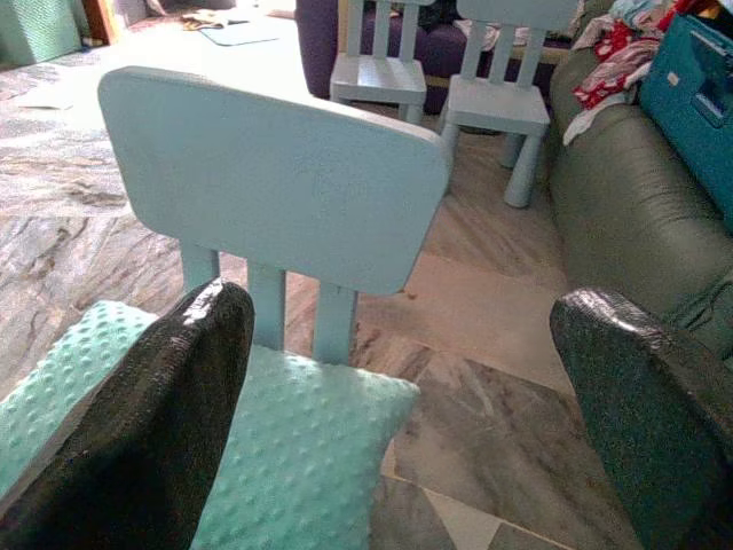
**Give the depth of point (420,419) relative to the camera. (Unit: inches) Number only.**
37.0

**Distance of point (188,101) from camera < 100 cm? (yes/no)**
yes

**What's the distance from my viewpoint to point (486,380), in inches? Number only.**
40.1

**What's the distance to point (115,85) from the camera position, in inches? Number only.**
18.1

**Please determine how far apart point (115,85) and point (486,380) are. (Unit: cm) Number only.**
86.8

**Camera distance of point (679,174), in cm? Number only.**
82.0

